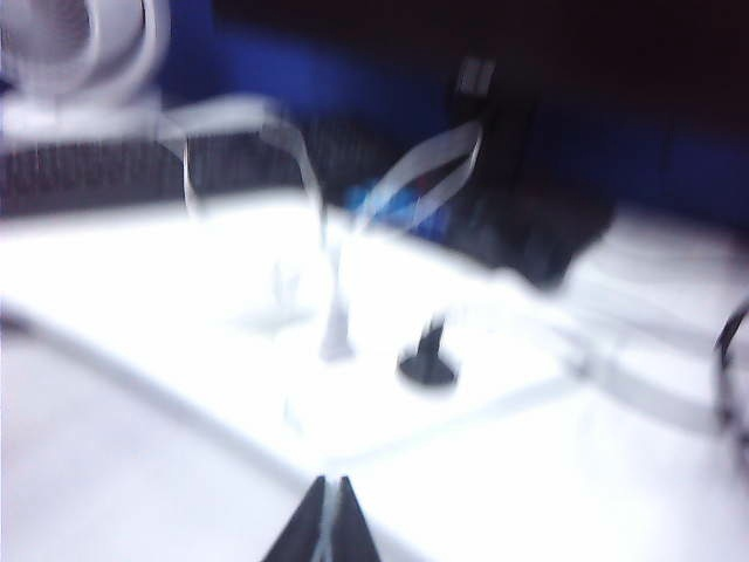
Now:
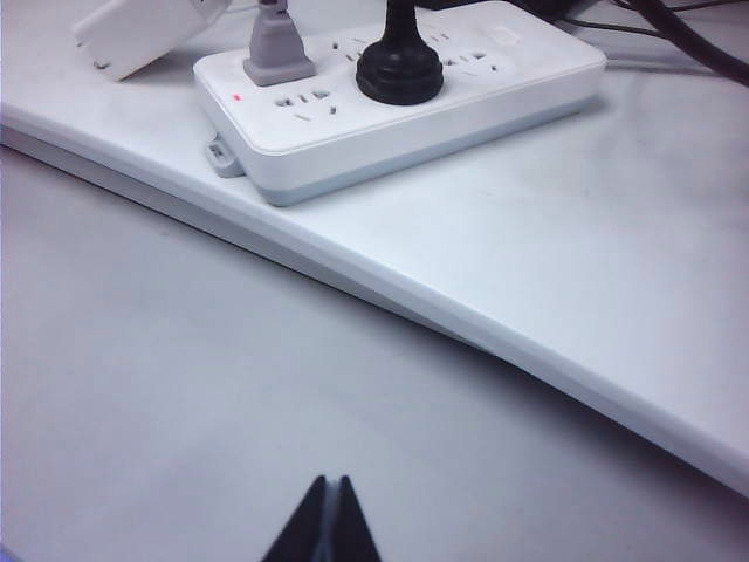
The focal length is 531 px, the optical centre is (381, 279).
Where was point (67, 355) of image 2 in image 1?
out of view
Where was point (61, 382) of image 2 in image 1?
out of view
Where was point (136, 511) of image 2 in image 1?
out of view
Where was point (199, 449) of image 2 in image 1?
out of view
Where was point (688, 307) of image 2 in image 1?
out of view
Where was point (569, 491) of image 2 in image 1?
out of view
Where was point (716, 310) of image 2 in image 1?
out of view
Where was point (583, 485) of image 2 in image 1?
out of view
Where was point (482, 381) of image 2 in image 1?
out of view
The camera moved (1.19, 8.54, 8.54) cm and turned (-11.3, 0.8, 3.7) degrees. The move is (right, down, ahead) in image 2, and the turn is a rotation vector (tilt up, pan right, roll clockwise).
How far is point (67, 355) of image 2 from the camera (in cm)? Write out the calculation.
Match in image 1: out of view, so can't triangulate
Estimated depth ≈ 22.9 cm
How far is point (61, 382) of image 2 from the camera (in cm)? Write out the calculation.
Match in image 1: out of view, so can't triangulate
Estimated depth ≈ 21.9 cm
